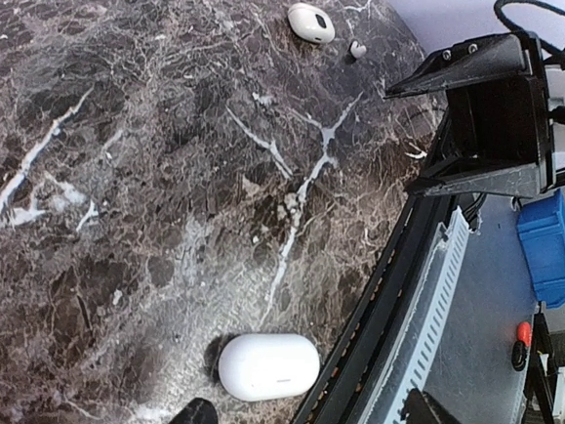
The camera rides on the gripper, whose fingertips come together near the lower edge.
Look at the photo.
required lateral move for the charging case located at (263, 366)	left
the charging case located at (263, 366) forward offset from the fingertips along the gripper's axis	2.7in
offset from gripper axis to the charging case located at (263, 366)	left by 1.0in, then down by 1.9in
